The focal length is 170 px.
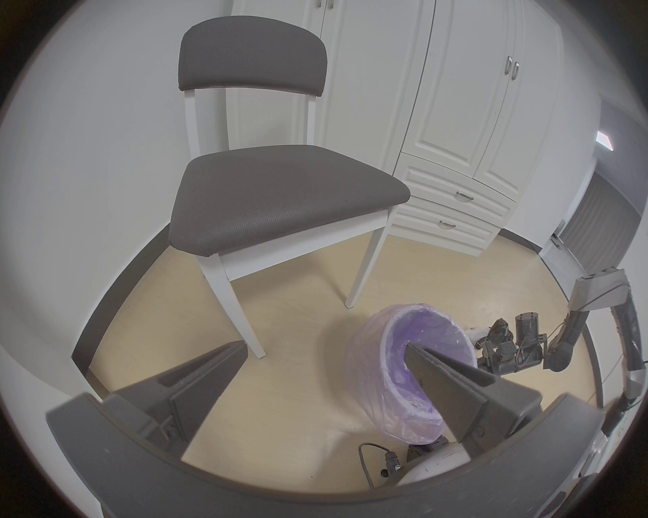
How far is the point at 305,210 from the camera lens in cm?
18.6

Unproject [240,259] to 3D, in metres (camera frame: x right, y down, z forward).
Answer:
(-0.101, -0.001, 0.198)

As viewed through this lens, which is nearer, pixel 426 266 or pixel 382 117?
pixel 382 117

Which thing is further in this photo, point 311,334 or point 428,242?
point 428,242

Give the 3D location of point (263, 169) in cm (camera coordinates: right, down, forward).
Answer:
(-9.9, -14.8, 26.0)

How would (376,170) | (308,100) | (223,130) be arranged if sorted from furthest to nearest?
(223,130)
(308,100)
(376,170)

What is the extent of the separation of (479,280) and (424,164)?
0.720m

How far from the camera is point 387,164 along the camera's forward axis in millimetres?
689

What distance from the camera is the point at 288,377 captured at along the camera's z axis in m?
0.417

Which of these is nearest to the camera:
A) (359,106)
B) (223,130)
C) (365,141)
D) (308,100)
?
(308,100)

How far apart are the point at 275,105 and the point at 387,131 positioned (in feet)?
1.563

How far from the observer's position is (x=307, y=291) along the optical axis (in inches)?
24.74

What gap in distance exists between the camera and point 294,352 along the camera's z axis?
47.0 centimetres

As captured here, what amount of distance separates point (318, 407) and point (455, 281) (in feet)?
2.746

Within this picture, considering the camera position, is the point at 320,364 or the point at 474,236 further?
the point at 474,236

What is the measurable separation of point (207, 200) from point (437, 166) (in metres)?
0.871

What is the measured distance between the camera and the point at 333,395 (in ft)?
1.295

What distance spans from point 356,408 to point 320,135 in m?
0.969

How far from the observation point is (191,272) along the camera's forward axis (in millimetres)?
604

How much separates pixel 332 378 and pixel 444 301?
1.908 feet

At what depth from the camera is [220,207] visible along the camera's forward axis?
166mm

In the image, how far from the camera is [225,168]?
0.852 feet

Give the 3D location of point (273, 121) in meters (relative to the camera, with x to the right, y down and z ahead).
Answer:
(-0.215, -0.592, 0.611)
